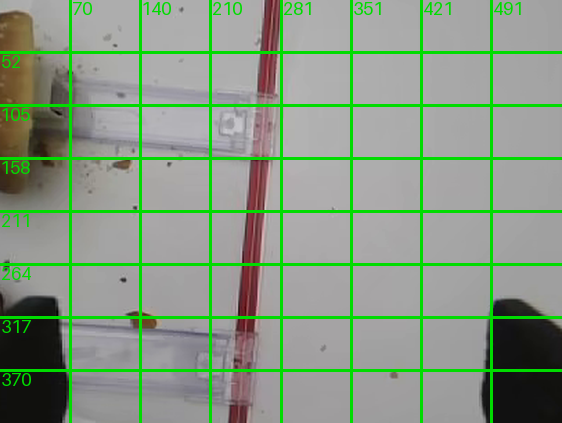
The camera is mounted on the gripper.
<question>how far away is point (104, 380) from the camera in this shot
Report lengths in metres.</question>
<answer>~0.374 m</answer>
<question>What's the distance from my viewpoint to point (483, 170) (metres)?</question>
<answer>~0.401 m</answer>
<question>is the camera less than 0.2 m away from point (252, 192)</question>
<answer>nope</answer>
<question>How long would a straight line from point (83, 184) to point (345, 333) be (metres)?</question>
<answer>~0.169 m</answer>
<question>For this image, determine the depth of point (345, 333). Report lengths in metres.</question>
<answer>~0.388 m</answer>
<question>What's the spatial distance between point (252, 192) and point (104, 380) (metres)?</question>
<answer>~0.130 m</answer>
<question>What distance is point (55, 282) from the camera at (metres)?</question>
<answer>~0.374 m</answer>
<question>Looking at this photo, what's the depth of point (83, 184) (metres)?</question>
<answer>~0.379 m</answer>
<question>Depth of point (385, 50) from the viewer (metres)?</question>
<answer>~0.400 m</answer>
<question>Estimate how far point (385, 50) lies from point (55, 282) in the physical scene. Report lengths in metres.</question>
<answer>~0.232 m</answer>
